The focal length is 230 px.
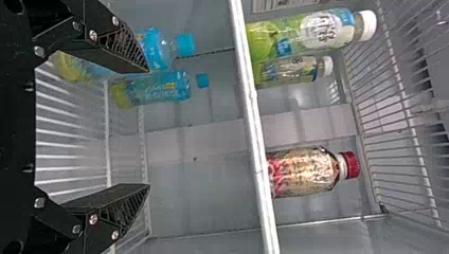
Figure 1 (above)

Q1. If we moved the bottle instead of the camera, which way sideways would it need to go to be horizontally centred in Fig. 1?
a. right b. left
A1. b

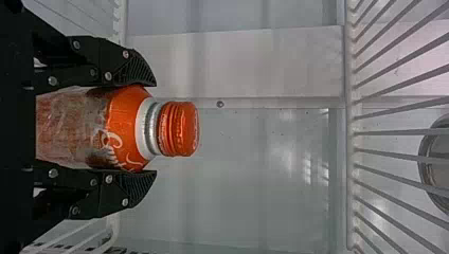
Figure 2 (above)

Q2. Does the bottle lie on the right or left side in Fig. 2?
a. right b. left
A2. b

